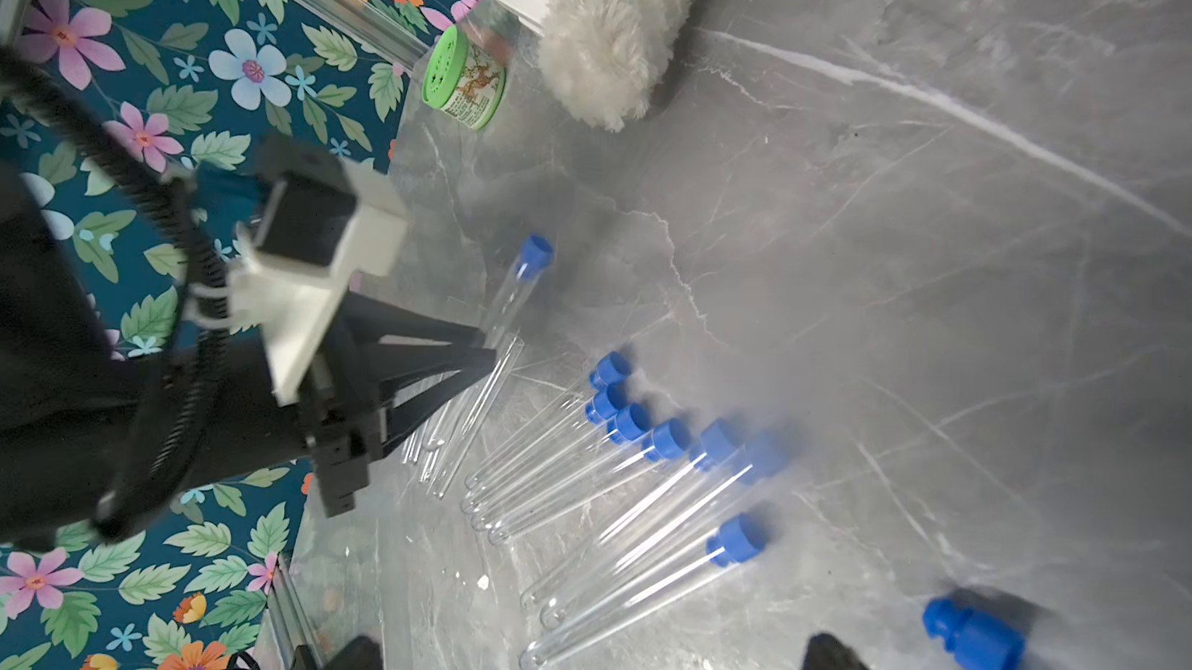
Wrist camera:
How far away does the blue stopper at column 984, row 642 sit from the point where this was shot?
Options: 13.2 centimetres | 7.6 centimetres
13.2 centimetres
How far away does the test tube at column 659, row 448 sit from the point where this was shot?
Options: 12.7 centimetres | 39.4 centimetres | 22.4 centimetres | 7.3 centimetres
22.4 centimetres
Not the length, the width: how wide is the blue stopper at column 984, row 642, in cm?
1.5 centimetres
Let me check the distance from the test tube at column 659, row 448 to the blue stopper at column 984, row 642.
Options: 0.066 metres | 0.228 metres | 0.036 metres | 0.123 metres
0.123 metres
